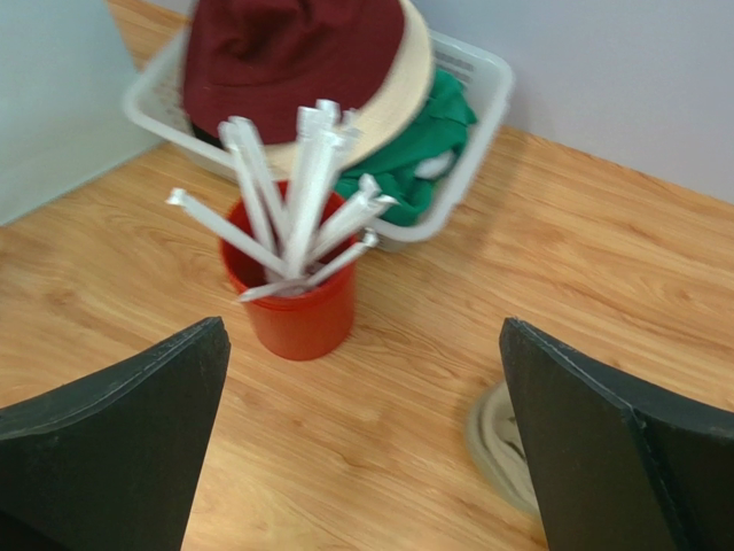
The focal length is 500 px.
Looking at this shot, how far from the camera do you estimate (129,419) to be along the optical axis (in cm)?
8.9

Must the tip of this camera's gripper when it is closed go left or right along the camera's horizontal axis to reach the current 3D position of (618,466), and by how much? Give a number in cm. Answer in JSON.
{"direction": "right", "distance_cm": 4.2}

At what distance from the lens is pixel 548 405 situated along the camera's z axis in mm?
112

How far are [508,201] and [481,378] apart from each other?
218 mm

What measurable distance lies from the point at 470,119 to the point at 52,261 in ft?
1.542

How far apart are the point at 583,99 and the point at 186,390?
577mm

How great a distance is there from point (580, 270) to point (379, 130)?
10.99 inches

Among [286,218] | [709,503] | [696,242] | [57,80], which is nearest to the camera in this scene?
[709,503]

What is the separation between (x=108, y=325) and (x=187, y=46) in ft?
0.970

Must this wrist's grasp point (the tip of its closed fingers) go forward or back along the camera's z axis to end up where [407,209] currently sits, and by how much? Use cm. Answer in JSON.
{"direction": "forward", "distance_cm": 28.6}

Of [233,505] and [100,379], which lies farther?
[233,505]

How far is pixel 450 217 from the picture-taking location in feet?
1.870

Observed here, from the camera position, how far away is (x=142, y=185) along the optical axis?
22.50 inches

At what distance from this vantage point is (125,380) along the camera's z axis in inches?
3.75

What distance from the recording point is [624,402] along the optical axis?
8.4cm

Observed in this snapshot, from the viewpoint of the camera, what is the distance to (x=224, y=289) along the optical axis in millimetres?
518

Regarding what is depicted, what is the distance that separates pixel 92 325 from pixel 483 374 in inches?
15.52

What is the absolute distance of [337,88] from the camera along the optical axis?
425 mm

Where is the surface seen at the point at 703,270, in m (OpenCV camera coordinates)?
(0.379, -0.006, 0.551)

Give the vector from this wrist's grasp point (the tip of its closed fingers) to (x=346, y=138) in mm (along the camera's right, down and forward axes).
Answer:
(-14, -114, 199)

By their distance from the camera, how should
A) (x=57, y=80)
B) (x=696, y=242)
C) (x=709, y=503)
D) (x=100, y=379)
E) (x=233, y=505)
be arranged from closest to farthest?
(x=709, y=503) < (x=100, y=379) < (x=233, y=505) < (x=57, y=80) < (x=696, y=242)

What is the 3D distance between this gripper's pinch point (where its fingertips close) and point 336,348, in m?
0.350

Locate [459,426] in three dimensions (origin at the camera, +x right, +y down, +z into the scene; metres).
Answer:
(0.087, 0.142, 0.466)

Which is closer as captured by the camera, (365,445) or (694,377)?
(365,445)

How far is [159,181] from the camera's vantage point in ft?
1.885

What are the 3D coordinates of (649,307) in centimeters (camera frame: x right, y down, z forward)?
(30.5, 3.4, 52.9)

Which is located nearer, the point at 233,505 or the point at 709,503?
the point at 709,503
